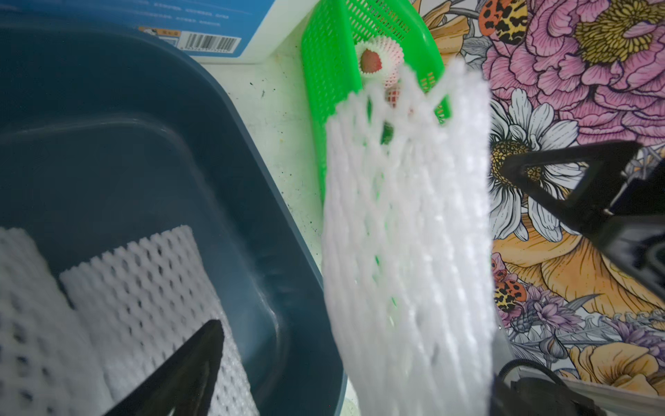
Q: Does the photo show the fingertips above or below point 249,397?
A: The fingertips appear above point 249,397 in the photo.
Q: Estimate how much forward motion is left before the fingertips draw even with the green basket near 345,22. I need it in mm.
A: Looks like 184 mm.
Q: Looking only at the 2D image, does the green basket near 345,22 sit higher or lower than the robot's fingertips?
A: The green basket near 345,22 is higher in the 2D image.
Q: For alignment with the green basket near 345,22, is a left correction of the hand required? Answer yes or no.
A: No.
